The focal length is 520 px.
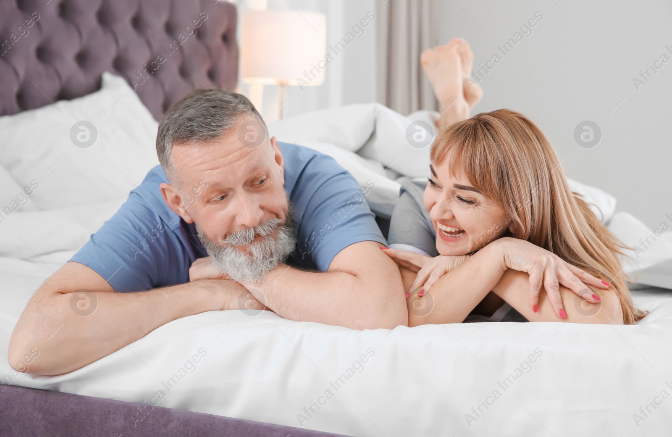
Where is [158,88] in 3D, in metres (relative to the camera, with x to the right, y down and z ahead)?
(-0.80, -0.58, 2.34)

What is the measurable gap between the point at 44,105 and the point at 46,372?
4.48ft

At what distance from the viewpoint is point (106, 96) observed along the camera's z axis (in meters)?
2.02

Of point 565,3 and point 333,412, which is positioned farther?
point 565,3

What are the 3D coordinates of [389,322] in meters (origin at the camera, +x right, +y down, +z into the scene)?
(0.10, 0.19, 0.94)

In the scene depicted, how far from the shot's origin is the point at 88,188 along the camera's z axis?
5.82 feet

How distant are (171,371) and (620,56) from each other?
288cm

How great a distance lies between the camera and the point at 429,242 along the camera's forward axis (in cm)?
121

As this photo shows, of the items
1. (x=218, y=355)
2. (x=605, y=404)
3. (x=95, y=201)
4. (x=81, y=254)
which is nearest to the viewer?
(x=605, y=404)

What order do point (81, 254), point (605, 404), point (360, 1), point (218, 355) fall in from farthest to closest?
1. point (360, 1)
2. point (81, 254)
3. point (218, 355)
4. point (605, 404)

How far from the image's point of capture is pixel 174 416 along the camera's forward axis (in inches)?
34.7

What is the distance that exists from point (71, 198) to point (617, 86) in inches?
109

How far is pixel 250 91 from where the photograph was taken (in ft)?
10.4

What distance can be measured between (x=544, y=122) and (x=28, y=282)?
2.80m

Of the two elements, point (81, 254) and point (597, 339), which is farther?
point (81, 254)

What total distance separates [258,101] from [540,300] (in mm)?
2576

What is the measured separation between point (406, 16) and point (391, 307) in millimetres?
3074

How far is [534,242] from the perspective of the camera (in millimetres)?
1062

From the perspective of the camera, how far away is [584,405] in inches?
29.2

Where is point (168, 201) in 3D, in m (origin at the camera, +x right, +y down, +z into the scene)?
(-0.37, -0.04, 1.14)

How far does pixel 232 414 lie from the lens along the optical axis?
876 millimetres

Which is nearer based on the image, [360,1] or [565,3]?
[565,3]

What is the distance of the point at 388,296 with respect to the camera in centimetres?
97
